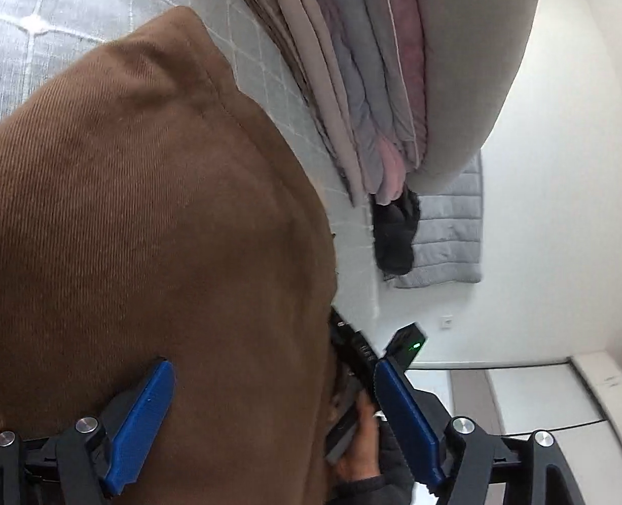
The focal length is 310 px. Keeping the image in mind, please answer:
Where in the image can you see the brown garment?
(112, 252)

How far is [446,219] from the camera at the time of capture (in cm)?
190.4

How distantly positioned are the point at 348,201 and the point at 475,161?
1487 millimetres

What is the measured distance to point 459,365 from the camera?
212.0cm

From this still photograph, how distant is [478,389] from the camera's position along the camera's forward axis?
1803 millimetres

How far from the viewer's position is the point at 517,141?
1.710 meters

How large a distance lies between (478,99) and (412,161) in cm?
28.1

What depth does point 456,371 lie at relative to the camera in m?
2.097

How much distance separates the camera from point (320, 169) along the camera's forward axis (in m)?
0.557

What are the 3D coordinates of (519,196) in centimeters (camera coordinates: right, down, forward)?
(145.2, -41.1, 179.0)

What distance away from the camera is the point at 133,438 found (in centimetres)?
6.4

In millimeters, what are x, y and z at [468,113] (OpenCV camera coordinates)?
(344, -301, 565)

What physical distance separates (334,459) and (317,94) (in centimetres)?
56.8

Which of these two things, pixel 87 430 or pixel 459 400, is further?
pixel 459 400

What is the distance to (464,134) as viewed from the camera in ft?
2.070

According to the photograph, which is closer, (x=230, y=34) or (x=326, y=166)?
(x=230, y=34)

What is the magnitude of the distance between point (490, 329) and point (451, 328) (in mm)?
332

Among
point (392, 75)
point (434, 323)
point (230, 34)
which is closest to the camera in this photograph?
point (230, 34)
